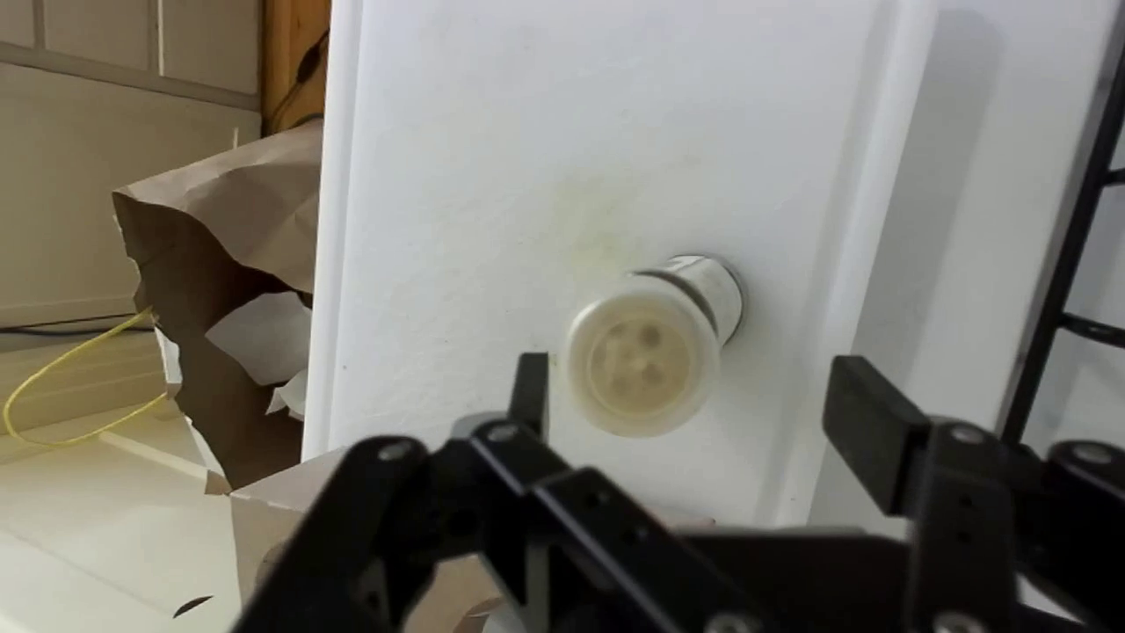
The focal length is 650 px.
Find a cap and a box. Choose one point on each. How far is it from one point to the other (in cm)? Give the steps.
Cap: at (642, 366), depth ~ 17.7 cm
Box: at (272, 510), depth ~ 29.6 cm
Offset in the image plane ~ 17.3 cm
Depth offset = 29.6 - 17.7 = 11.9 cm
Total distance = sqrt(offset in the image plane**2 + depth offset**2) = sqrt(17.3**2 + 11.9**2) = 21.0 cm
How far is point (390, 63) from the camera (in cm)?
33.3
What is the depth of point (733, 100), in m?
0.268
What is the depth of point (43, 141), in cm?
125.3
